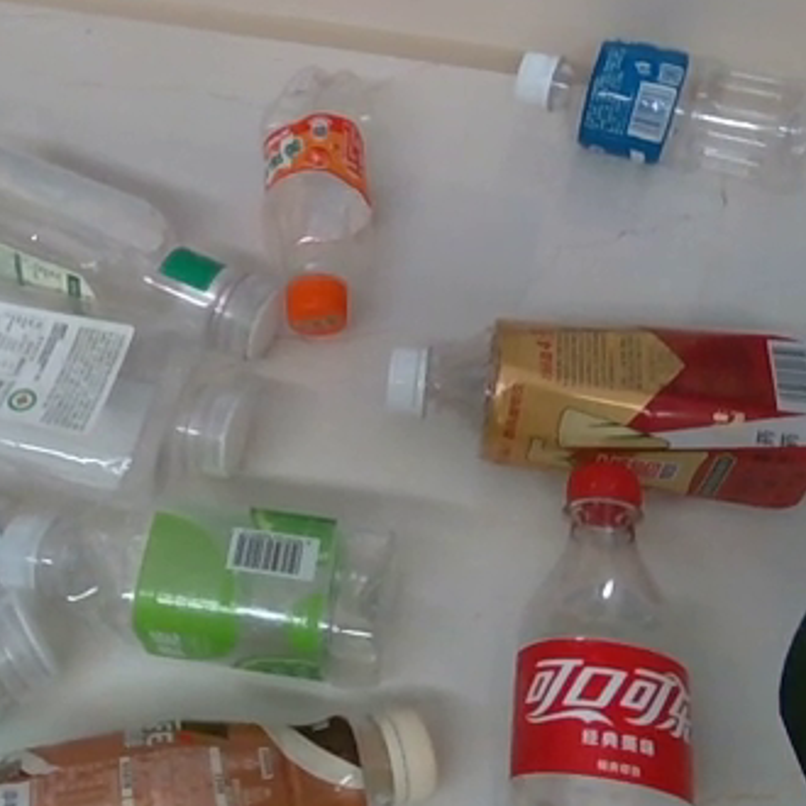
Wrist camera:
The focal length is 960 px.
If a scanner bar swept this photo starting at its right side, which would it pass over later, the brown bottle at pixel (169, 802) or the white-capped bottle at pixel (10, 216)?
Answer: the white-capped bottle
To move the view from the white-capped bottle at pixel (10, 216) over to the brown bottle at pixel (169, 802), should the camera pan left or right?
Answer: right
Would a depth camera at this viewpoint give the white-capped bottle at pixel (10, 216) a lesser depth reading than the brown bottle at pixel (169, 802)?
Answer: no
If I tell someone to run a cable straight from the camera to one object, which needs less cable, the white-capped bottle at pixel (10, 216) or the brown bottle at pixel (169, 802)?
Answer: the brown bottle
